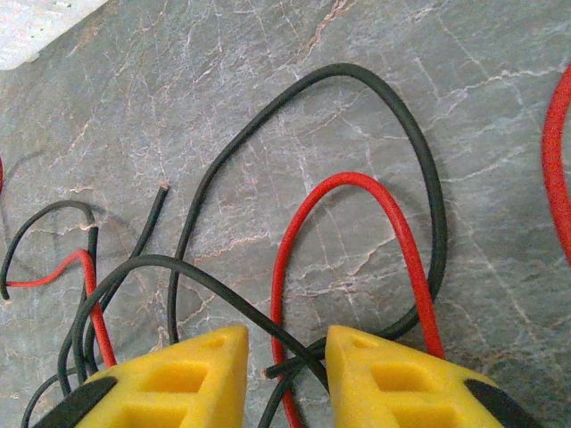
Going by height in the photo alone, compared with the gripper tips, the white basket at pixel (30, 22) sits higher.
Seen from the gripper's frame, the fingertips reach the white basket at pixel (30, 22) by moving 4.9 in to the left, 3.2 in up and 4.8 in forward.
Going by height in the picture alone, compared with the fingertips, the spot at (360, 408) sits lower.
